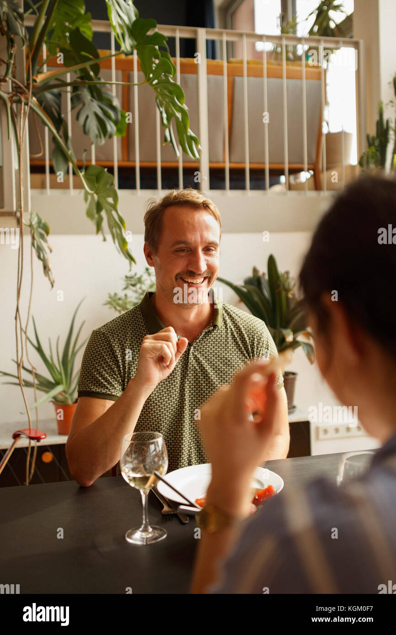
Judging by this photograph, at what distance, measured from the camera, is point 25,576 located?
0.84m

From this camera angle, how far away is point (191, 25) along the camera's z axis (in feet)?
22.0

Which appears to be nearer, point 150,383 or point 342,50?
point 150,383

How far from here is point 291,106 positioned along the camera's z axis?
3.91m

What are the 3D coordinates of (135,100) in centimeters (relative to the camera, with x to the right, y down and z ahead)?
(-40, -138, 342)

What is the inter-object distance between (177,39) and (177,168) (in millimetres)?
825

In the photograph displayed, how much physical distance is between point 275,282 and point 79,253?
117cm

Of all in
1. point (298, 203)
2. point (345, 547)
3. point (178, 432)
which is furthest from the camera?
point (298, 203)

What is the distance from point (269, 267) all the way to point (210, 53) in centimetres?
411

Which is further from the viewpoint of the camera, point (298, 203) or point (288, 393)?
point (298, 203)

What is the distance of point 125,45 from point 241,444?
196 centimetres

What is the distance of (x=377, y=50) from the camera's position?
3.89 metres

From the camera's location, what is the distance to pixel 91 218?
2.45 m

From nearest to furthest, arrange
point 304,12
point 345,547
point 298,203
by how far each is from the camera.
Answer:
point 345,547
point 298,203
point 304,12

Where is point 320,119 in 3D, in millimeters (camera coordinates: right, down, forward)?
(908, -1465, 3959)

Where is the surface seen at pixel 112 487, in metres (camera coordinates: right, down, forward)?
(-0.19, 0.39, 1.21)

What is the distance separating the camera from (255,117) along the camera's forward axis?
153 inches

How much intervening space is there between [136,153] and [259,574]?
3.36 metres

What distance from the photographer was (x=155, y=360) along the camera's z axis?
133 cm

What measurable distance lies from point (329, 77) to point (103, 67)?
5.47ft

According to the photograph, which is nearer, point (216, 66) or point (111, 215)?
point (111, 215)

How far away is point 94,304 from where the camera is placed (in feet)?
10.5

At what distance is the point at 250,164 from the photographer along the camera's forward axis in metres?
3.92
